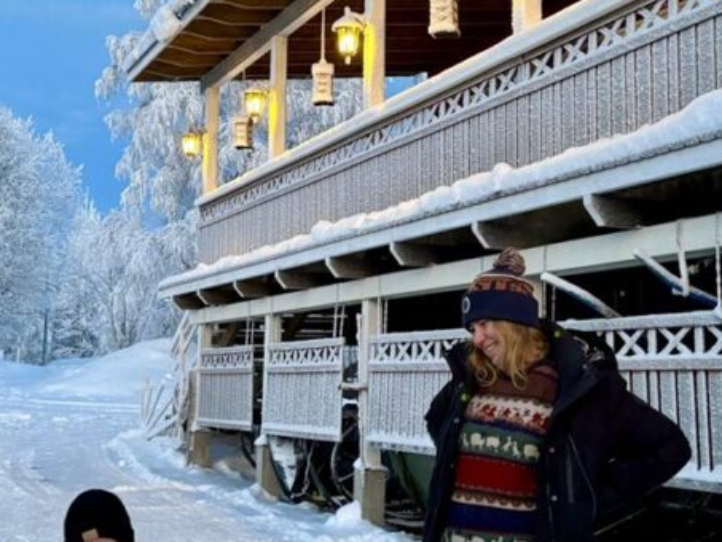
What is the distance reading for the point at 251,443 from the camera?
17.4 metres

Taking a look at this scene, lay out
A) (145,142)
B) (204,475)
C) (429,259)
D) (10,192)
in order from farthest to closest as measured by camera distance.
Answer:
(10,192)
(145,142)
(204,475)
(429,259)

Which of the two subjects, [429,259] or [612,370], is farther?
[429,259]

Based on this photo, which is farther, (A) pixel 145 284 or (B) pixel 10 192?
(B) pixel 10 192

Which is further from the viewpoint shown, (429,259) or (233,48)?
(233,48)

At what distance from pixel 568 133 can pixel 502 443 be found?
16.8 feet

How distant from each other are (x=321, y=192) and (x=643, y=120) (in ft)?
20.3

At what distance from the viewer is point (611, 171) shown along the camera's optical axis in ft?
24.0

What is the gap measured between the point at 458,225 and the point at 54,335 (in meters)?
62.1

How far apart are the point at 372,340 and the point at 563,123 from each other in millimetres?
4164

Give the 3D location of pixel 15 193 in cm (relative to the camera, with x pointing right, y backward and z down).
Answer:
(-1525, -5188, -346)

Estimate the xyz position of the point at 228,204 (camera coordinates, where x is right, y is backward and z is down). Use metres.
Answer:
(-1.90, -16.76, -0.96)

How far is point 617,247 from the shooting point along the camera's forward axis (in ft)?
25.9

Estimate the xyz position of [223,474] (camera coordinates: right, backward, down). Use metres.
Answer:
(-1.94, -16.80, 2.88)

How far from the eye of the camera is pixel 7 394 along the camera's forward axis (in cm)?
3196

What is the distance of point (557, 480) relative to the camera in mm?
3251

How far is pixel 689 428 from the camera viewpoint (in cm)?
699

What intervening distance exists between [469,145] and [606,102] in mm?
2061

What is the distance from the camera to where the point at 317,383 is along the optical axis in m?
13.0

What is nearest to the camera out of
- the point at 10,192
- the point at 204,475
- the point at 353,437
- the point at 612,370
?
the point at 612,370

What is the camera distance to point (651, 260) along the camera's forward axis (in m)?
7.31

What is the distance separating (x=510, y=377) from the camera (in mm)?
3419

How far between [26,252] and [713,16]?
4895cm
